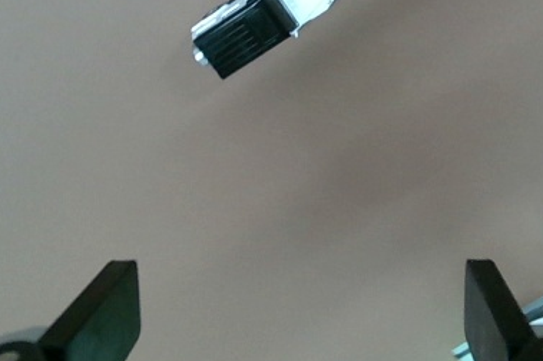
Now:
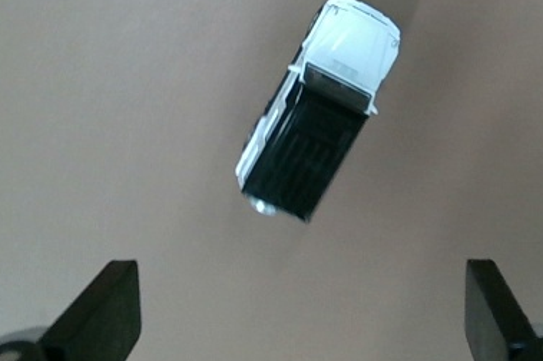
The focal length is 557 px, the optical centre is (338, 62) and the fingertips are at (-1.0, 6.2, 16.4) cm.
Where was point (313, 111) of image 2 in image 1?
[260, 15]
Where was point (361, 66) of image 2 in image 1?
[301, 5]
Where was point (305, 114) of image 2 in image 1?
[255, 15]
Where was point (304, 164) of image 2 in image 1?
[239, 44]
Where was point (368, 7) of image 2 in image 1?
out of view
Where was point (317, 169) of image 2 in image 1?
[245, 51]
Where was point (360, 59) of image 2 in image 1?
[303, 0]
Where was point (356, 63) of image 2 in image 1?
[299, 1]
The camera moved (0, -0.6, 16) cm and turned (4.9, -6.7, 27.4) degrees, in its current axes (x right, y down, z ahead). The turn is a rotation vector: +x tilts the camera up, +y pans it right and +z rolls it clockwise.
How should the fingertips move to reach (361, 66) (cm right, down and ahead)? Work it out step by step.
Match in image 1: (301, 5)
Lens distortion: small
Without the rotation = (301, 5) rotated by (-4.9, 6.7, -27.4) degrees = (353, 59)
Shift in x = 353 − 361 = -8 px, too small to triangulate
Depth by eye ≈ 31.0 cm
Right of the camera = (x − centre x) × depth ÷ focal length = (361 − 338) × 31.0 ÷ 557 = 1.3 cm
Down from the camera = (y − centre y) × depth ÷ focal length = (66 − 62) × 31.0 ÷ 557 = 0.2 cm
Offset = (right, down, depth) − fingertips = (1.3, 0.2, 31.0) − (-1.0, 6.2, 16.4) = (2.3, -6.0, 14.6) cm
Between the fingers? no
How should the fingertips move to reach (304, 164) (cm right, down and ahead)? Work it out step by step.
Match in image 1: (239, 44)
Lens distortion: small
Without the rotation = (239, 44) rotated by (-4.9, 6.7, -27.4) degrees = (316, 122)
Shift in y = 122 − 164 = -42 px
Pixels from centre = 122 − 62 = 60 px
Depth = (focal length × move down − pixels from centre × move ahead) ÷ shift = (557 × (-0.6) − 60 × 16) ÷ (-42) = (-334.2 − 960) ÷ (-42) = -1294.2 ÷ (-42) = 30.8 cm
Right of the camera = (x − centre x) × depth ÷ focal length = (304 − 338) × 30.8 ÷ 557 = -1.9 cm
Down from the camera = (y − centre y) × depth ÷ focal length = (164 − 62) × 30.8 ÷ 557 = 5.6 cm
Offset = (right, down, depth) − fingertips = (-1.9, 5.6, 30.8) − (-1.0, 6.2, 16.4) = (-0.9, -0.6, 14.4) cm
Between the fingers? no
